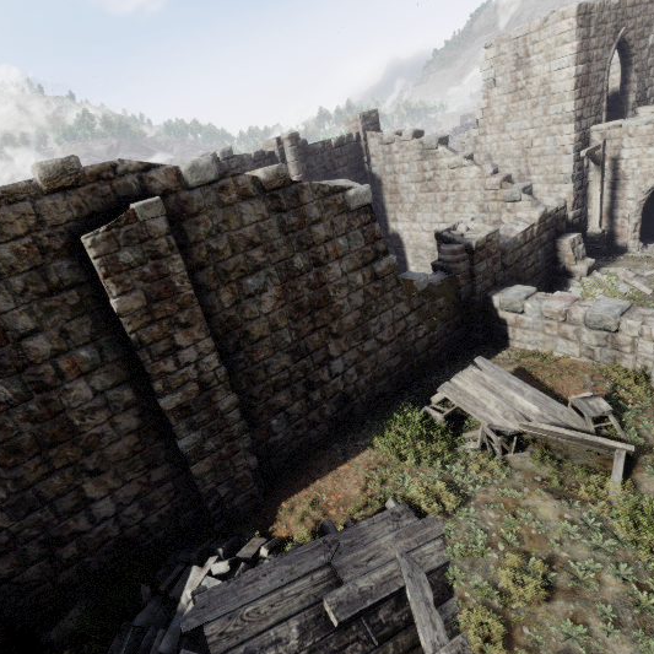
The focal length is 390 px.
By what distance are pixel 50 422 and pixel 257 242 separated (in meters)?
4.83

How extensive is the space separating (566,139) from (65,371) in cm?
2012

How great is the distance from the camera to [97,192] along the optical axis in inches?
236

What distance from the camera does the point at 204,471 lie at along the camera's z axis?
790 cm

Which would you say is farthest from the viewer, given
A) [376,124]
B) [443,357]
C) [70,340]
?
[376,124]

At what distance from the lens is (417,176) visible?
18306 millimetres

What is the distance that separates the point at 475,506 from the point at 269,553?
12.9 ft

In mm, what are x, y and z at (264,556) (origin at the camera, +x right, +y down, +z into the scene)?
(-1149, 4140, 7235)

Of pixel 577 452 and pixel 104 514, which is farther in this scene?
pixel 577 452

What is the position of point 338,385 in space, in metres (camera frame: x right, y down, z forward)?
(0.26, 1.49, 10.12)

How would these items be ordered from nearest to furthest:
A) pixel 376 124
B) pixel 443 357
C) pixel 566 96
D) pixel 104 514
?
1. pixel 104 514
2. pixel 443 357
3. pixel 566 96
4. pixel 376 124

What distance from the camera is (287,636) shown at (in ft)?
17.2

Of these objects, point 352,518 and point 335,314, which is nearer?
point 352,518

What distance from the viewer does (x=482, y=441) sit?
29.6ft

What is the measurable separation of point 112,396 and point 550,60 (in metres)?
20.3

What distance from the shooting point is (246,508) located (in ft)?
28.3

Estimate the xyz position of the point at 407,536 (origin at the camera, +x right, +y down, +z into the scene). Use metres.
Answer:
(1.37, 3.59, 6.98)

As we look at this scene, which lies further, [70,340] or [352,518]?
[352,518]

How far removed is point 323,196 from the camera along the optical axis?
8.56 meters

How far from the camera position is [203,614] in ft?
17.1

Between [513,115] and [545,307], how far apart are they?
12.6m

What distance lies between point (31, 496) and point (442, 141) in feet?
59.3

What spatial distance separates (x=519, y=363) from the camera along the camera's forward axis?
1145cm
